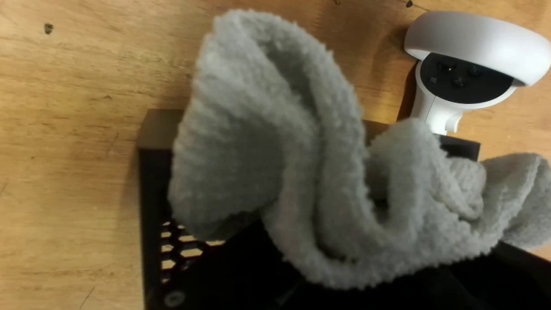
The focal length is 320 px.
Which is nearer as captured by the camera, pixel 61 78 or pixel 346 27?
pixel 61 78

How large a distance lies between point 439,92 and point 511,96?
0.13 meters

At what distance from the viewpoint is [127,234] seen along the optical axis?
0.732ft

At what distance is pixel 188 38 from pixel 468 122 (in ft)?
0.87

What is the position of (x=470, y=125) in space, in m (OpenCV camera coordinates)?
(0.188, -0.028, 0.310)

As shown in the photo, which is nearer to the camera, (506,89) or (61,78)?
(61,78)

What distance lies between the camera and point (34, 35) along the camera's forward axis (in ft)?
0.60

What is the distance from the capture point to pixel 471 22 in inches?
7.70

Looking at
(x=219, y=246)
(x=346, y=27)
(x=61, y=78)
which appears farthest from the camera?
(x=346, y=27)

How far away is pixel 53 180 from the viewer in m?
0.20

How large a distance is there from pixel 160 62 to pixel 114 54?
0.03m

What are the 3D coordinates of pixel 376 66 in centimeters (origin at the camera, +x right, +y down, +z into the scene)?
(8.1, -7.2, 26.1)

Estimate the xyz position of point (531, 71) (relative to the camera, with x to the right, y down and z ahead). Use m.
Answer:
(0.157, -0.052, 0.198)

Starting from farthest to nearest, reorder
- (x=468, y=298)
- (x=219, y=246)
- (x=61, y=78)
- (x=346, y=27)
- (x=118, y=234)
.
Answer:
(x=346, y=27), (x=118, y=234), (x=61, y=78), (x=219, y=246), (x=468, y=298)

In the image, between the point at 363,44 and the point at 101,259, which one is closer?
the point at 101,259

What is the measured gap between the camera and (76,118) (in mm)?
198

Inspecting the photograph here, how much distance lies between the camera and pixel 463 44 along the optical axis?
0.644 ft

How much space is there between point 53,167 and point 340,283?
197 millimetres

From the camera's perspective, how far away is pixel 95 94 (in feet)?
0.65

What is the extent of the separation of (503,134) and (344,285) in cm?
33.5

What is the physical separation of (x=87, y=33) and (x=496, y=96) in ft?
0.91

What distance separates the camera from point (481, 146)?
0.32m

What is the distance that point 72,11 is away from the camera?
0.610 feet
